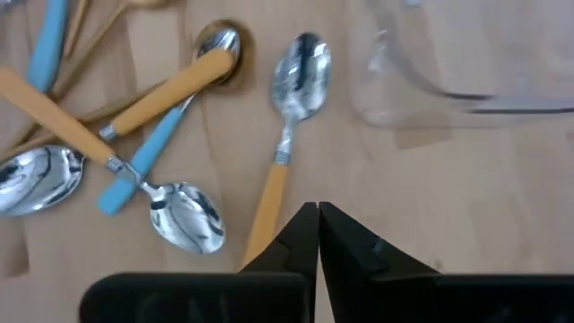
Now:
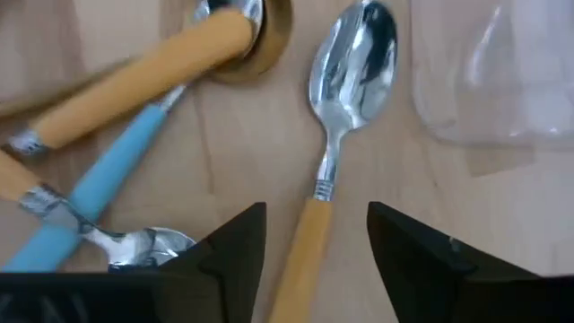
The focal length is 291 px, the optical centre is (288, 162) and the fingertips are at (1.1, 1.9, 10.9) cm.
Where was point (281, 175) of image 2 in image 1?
[255, 149]
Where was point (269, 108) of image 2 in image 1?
[247, 107]
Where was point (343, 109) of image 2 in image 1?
[295, 105]
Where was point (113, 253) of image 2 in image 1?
[153, 196]
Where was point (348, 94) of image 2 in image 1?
[297, 95]
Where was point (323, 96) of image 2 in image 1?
[280, 97]
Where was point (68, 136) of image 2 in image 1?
[129, 128]
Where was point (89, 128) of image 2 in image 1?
[140, 123]
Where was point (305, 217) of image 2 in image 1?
[271, 175]
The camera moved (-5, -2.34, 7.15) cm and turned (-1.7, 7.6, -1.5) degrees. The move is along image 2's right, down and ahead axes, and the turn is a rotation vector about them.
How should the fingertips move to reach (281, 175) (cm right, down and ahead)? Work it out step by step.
In image 1: (255, 149)
Lens distortion: small
Without the rotation = (255, 149) rotated by (1.7, -7.6, 1.5) degrees = (215, 139)
Shift in x = 215 − 281 = -66 px
Pixels from centre = 215 − 288 = -73 px
Depth = (focal length × move right − pixels from centre × move ahead) ÷ shift = (291 × (-5) − (-73) × 7.15) ÷ (-66) = (-1455 − (-521.95)) ÷ (-66) = -933.05 ÷ (-66) = 14.1 cm
Right of the camera = (x − centre x) × depth ÷ focal length = (281 − 288) × 14.1 ÷ 291 = -0.3 cm
Down from the camera = (y − centre y) × depth ÷ focal length = (175 − 162) × 14.1 ÷ 291 = 0.6 cm
Offset = (right, down, depth) − fingertips = (-0.3, 0.6, 14.1) − (1.1, 1.9, 10.9) = (-1.4, -1.3, 3.2) cm
Between the fingers? no
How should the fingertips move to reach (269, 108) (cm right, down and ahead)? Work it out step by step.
In image 1: (247, 107)
Lens distortion: small
Without the rotation = (247, 107) rotated by (1.7, -7.6, 1.5) degrees = (208, 95)
Shift in x = 208 − 269 = -61 px
Pixels from centre = 208 − 288 = -80 px
Depth = (focal length × move right − pixels from centre × move ahead) ÷ shift = (291 × (-5) − (-80) × 7.15) ÷ (-61) = (-1455 − (-572)) ÷ (-61) = -883 ÷ (-61) = 14.5 cm
Right of the camera = (x − centre x) × depth ÷ focal length = (269 − 288) × 14.5 ÷ 291 = -0.9 cm
Down from the camera = (y − centre y) × depth ÷ focal length = (108 − 162) × 14.5 ÷ 291 = -2.7 cm
Offset = (right, down, depth) − fingertips = (-0.9, -2.7, 14.5) − (1.1, 1.9, 10.9) = (-2.0, -4.6, 3.6) cm
Between the fingers? no
